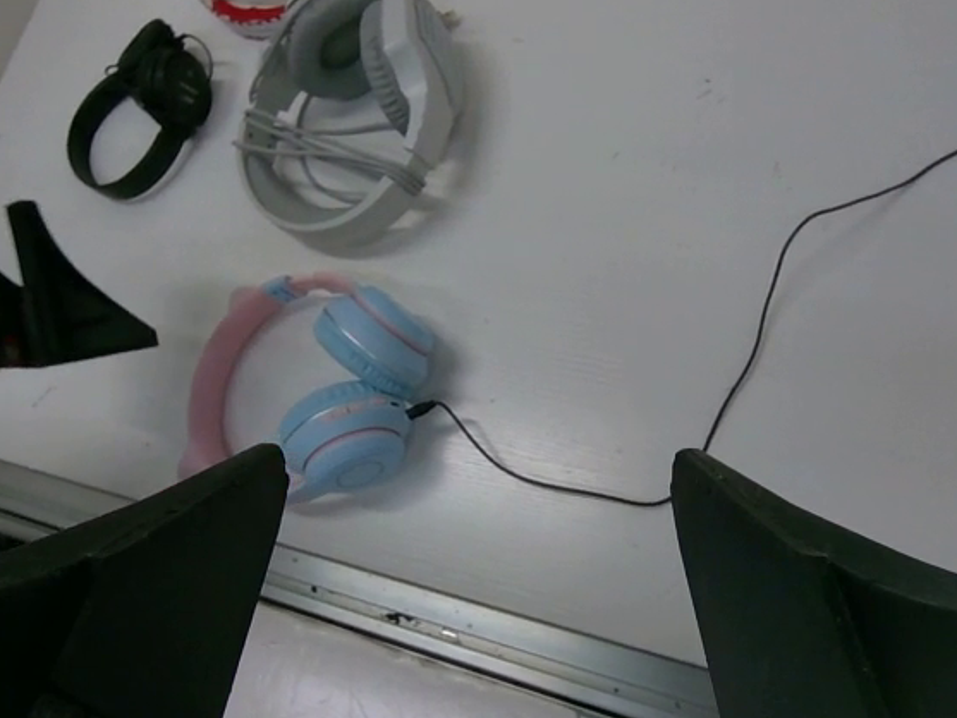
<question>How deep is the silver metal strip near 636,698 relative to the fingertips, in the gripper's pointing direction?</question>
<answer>roughly 31 millimetres</answer>
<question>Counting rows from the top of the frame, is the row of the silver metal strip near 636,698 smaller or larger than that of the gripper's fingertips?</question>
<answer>larger</answer>
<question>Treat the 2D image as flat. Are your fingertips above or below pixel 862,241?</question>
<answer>below</answer>
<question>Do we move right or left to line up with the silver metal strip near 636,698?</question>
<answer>right</answer>
